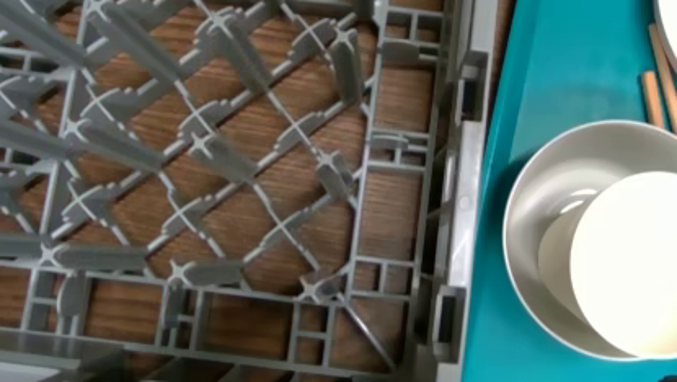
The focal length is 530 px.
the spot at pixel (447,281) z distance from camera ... 8 inches.
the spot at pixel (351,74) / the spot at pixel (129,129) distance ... 6 inches.
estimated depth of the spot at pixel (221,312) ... 12 inches.
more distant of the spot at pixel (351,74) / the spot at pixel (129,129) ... The spot at pixel (129,129).
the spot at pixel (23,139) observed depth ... 11 inches.
